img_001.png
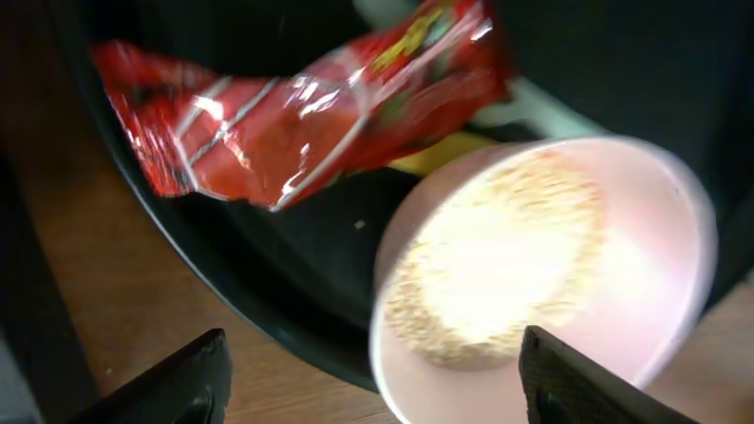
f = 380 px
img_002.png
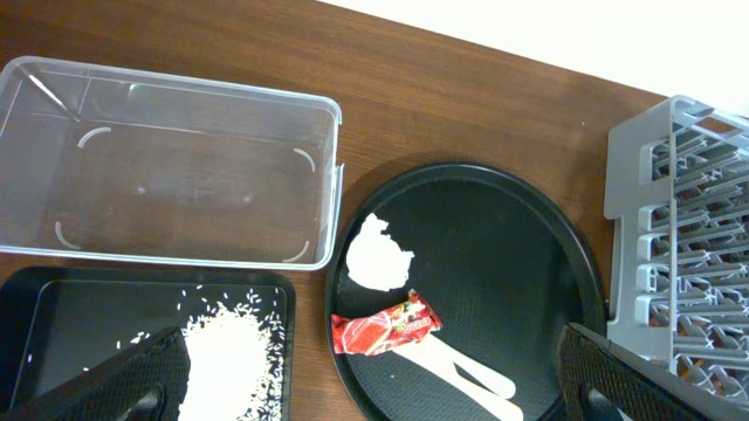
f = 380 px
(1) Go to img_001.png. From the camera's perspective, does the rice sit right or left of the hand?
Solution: right
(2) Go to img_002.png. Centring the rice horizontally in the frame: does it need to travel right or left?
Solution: right
